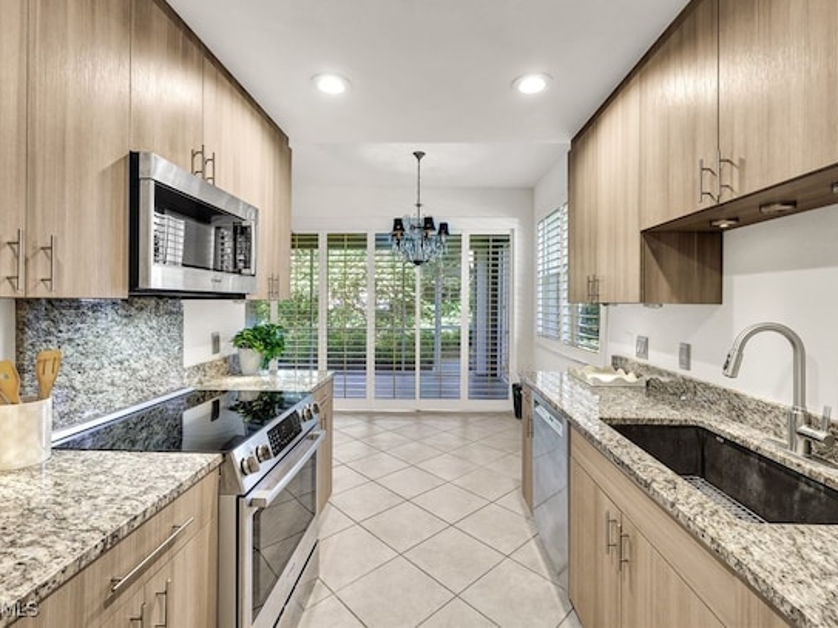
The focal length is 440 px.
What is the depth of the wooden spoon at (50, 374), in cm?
128.7
